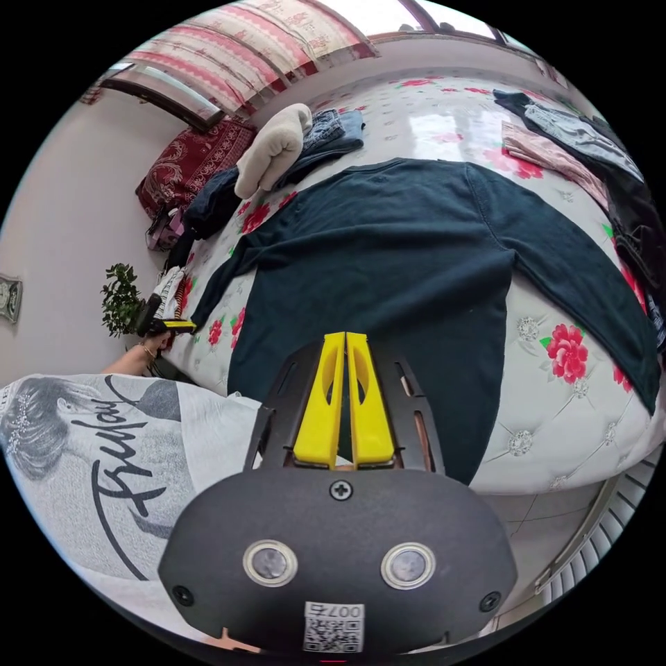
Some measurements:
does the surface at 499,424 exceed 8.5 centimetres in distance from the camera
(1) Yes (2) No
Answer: 1
